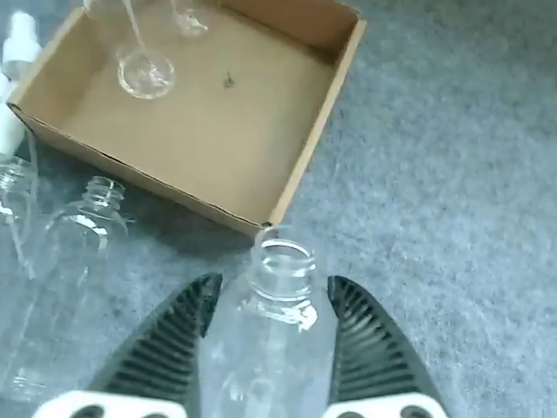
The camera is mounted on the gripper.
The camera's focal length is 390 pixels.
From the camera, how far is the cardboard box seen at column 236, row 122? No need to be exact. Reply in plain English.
Estimated at 0.26 metres.
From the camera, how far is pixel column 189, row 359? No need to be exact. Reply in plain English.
Estimated at 0.09 metres.
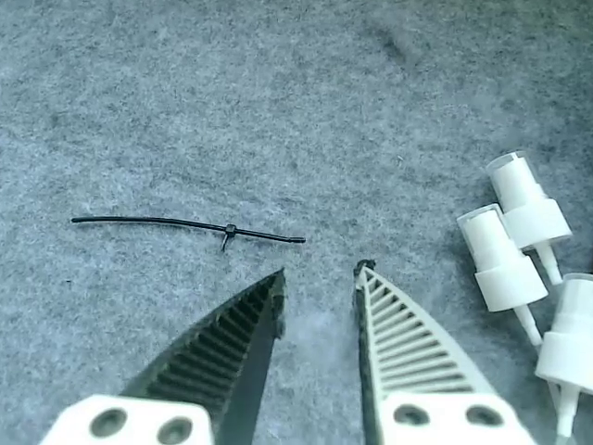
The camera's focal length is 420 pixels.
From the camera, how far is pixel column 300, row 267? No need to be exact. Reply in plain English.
Estimated at 0.19 metres.
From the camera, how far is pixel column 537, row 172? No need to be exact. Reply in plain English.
Estimated at 0.20 metres.
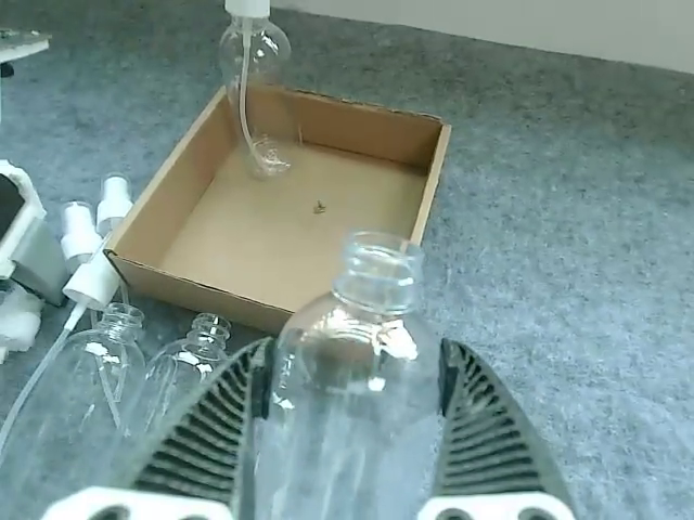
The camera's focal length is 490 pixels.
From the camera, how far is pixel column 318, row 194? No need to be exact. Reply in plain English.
Estimated at 0.32 metres.
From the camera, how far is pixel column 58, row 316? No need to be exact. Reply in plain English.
Estimated at 0.27 metres.
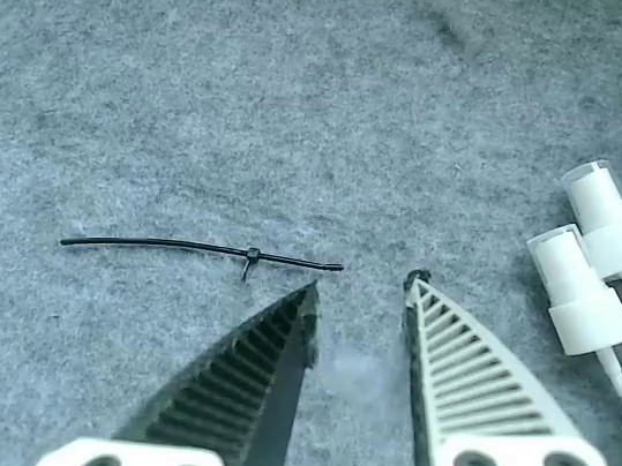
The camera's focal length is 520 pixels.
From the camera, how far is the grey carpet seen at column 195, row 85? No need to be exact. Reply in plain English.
Estimated at 0.23 metres.
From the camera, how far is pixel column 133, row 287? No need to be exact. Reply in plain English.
Estimated at 0.20 metres.
